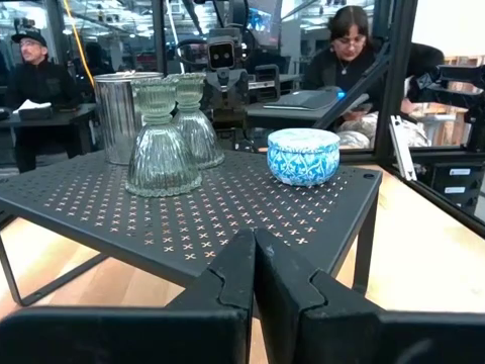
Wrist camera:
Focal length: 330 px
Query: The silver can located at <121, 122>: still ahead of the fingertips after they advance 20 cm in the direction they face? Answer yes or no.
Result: yes
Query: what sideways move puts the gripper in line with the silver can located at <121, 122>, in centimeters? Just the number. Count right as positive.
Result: -11.5
